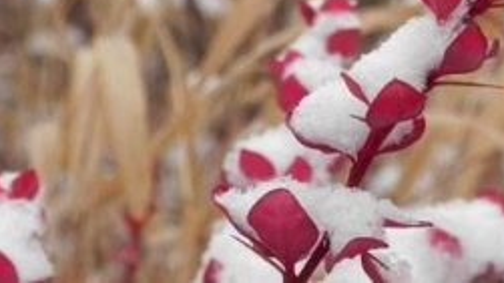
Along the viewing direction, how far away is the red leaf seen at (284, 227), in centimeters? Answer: Close to 51.6 centimeters.
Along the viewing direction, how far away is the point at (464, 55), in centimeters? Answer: Close to 52.1 centimeters.
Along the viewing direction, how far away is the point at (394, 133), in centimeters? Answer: Close to 53.2 centimeters.
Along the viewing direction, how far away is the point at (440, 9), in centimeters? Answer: Close to 52.8 centimeters.
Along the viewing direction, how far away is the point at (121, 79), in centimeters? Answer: Close to 92.8 centimeters.
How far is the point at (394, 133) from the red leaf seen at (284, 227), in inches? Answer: Looks like 1.4 inches.
